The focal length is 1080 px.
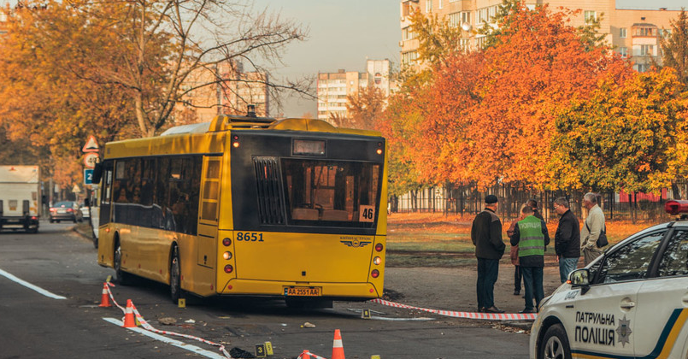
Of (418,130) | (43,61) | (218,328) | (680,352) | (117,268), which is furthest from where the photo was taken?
(418,130)

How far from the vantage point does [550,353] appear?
9582mm

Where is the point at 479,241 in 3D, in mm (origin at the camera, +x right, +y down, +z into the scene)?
(2141, 983, 17203)

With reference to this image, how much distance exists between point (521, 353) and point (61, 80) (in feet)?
139

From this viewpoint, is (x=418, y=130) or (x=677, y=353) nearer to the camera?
(x=677, y=353)

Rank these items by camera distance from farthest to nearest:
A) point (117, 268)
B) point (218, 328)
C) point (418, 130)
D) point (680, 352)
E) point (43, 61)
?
point (418, 130), point (43, 61), point (117, 268), point (218, 328), point (680, 352)

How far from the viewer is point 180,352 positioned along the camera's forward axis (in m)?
12.1

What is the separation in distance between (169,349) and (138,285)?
434 inches

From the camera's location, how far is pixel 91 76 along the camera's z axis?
37.4 metres

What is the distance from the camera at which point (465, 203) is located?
69.4 m

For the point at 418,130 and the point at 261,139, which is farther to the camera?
the point at 418,130

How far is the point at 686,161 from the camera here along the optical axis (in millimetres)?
53897

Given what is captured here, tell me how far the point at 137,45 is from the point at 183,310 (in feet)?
76.9

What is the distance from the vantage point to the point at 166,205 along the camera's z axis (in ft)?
63.7

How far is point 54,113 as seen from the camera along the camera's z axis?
53701mm

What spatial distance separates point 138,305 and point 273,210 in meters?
3.28

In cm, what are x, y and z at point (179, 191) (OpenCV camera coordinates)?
(-284, 21, 1865)

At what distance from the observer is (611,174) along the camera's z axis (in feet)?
165

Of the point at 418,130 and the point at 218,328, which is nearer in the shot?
the point at 218,328

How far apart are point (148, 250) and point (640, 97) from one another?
37638mm

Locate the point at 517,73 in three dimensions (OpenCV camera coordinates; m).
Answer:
(8.93, -5.47, 55.87)

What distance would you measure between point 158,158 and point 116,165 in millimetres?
3810

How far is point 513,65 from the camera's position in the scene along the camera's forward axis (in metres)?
56.6
